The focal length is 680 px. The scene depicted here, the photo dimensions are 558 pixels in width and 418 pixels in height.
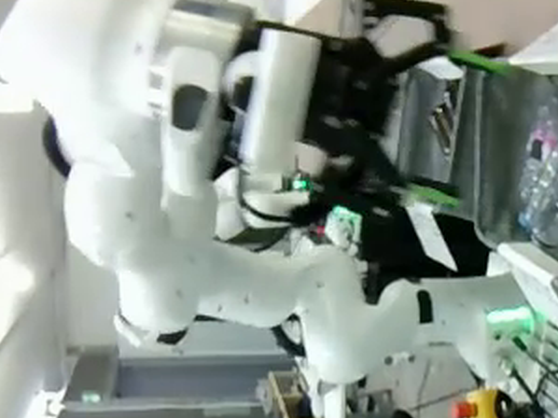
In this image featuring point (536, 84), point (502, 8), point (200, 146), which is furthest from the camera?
point (502, 8)

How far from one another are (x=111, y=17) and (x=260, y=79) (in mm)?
135

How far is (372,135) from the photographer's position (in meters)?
0.456

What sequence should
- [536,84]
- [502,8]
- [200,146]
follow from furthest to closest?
[502,8]
[536,84]
[200,146]

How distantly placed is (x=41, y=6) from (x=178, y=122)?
0.477 ft

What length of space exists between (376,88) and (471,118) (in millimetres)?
456

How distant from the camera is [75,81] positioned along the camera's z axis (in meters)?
0.459

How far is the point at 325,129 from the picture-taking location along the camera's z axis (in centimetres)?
44.9

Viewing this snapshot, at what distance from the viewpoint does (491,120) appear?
0.807 m

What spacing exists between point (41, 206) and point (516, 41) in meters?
5.122

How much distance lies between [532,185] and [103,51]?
1.709 feet

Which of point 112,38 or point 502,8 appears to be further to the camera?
point 502,8

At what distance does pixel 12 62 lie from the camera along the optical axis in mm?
471

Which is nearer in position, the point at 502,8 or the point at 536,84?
the point at 536,84

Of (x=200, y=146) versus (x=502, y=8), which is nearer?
(x=200, y=146)

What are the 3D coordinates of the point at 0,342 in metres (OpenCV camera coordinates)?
(-1.811, 0.800, 4.099)

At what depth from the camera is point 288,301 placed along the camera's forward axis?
1.046 m

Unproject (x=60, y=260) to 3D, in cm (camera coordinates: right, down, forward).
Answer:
(-200.9, 42.7, 604.4)

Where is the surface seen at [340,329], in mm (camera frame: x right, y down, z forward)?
(98, 194, 1088)

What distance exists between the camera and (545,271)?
0.649 metres

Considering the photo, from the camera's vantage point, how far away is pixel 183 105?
0.416m

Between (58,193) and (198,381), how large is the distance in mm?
2139

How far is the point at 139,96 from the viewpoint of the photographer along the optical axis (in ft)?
1.480
